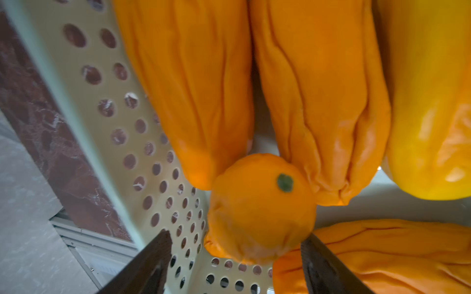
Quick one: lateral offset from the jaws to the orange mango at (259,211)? About 0.4 in to the right.
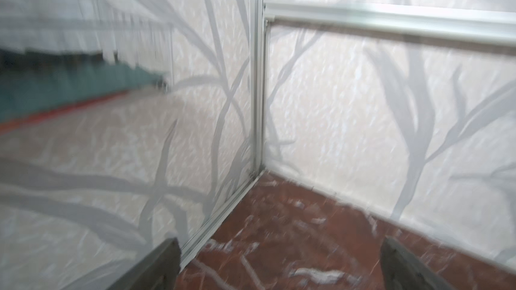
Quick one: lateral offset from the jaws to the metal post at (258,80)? About 1.9 in to the left.
